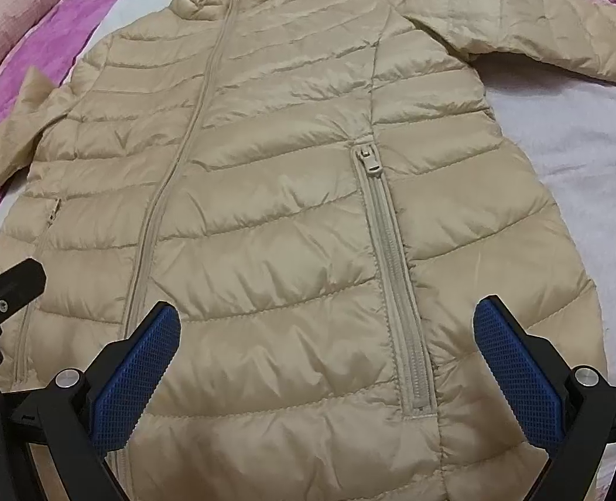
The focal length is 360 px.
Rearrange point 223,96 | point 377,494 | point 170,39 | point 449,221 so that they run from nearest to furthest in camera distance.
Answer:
point 377,494
point 449,221
point 223,96
point 170,39

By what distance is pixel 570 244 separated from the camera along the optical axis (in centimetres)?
12.6

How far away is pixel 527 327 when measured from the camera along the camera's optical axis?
121 millimetres

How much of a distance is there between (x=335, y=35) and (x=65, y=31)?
2.221 ft

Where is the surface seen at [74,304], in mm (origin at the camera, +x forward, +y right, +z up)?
(184, -144, -38)

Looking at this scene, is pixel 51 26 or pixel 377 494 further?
pixel 51 26

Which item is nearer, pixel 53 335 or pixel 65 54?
pixel 53 335

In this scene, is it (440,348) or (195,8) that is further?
(195,8)

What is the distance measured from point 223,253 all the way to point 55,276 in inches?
5.40

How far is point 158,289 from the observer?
175 mm

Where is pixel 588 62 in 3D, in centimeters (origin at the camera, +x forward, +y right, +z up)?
(18.5, 22.1, 13.9)

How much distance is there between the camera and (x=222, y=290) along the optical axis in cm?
16.4

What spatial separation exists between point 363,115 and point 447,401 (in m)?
0.166

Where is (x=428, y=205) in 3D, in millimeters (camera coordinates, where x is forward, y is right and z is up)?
(160, 57, 20)

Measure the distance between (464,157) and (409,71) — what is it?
89 mm

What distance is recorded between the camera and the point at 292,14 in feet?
0.959

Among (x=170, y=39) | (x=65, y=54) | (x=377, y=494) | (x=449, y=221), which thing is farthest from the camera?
(x=65, y=54)

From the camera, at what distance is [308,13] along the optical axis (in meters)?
0.285

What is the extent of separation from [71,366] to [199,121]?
189 mm

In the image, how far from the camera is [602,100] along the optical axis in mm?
191

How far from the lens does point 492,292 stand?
0.130m

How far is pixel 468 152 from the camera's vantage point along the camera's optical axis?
17.2cm

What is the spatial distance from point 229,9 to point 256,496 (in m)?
0.437
